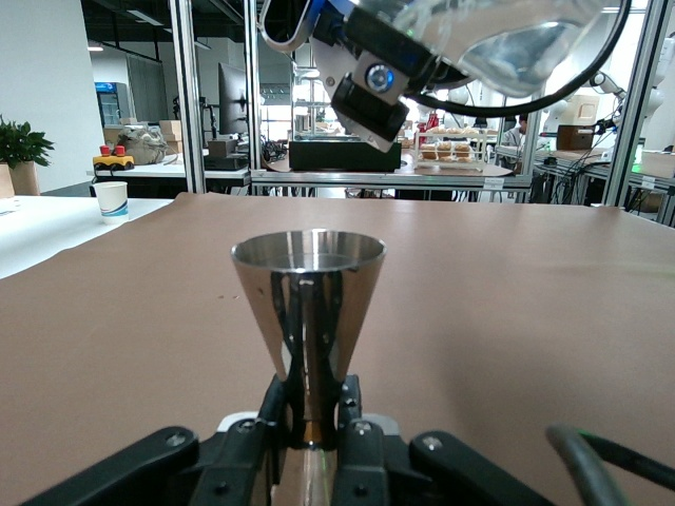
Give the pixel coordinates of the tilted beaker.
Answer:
(506, 42)

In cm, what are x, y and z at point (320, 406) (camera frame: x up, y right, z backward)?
(-4.8, -0.7, -13.0)

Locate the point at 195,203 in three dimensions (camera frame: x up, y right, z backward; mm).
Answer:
(138, -374, -1052)

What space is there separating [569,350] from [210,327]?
373 millimetres

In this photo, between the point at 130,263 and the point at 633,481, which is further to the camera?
the point at 130,263

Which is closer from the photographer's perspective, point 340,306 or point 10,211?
point 340,306

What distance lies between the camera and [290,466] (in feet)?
0.503

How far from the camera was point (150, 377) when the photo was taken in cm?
35.5

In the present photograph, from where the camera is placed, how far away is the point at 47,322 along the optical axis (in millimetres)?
446

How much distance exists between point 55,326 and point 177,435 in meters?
0.420

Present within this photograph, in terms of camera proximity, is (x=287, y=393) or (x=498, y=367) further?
(x=498, y=367)

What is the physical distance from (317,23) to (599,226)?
0.863 meters

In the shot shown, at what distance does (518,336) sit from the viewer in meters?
0.433

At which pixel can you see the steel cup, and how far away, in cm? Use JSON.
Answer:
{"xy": [308, 300], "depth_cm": 11.0}

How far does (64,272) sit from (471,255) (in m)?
0.631

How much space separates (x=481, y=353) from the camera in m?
0.402

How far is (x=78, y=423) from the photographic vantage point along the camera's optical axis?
0.985 feet

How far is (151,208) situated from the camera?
3.363ft

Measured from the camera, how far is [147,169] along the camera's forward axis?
1.818 m
